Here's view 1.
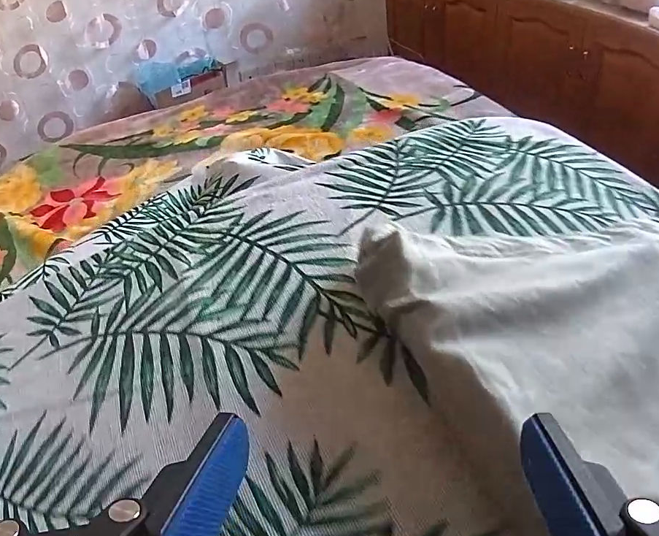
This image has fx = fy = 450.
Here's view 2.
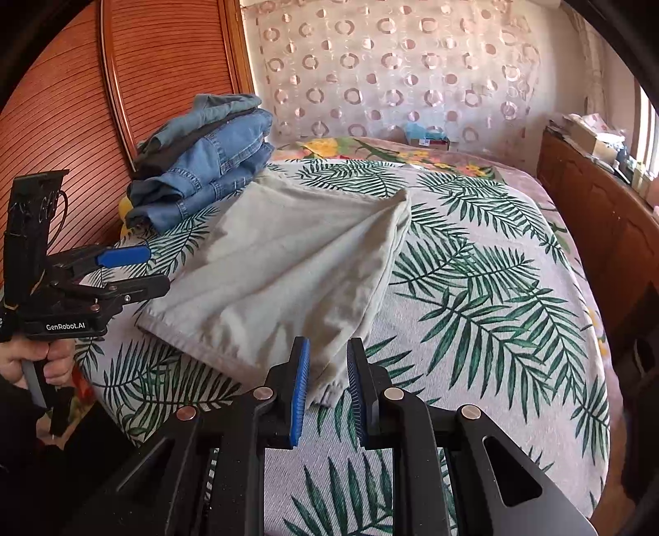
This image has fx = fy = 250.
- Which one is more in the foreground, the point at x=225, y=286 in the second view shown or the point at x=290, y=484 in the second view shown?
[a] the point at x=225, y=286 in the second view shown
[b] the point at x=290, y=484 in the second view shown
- b
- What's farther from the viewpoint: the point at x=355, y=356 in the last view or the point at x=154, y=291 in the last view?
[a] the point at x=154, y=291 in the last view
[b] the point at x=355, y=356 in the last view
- a
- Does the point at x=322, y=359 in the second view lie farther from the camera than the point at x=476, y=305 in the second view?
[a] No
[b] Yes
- a
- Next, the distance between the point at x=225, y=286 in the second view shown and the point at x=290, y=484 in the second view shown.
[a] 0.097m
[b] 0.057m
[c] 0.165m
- c
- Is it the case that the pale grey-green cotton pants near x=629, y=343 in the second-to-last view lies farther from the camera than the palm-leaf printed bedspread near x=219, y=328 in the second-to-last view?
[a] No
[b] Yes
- a
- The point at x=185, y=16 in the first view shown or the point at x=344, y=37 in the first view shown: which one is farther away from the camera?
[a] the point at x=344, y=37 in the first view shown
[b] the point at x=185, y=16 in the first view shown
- a
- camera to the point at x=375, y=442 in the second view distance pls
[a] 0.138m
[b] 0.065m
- b
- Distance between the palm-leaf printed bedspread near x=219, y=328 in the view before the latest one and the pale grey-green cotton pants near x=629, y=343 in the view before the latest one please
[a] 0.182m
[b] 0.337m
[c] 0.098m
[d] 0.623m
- a
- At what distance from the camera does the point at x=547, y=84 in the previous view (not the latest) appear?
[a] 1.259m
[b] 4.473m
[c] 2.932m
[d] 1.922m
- a
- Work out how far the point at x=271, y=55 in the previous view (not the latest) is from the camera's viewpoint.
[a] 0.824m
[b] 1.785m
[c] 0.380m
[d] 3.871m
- b
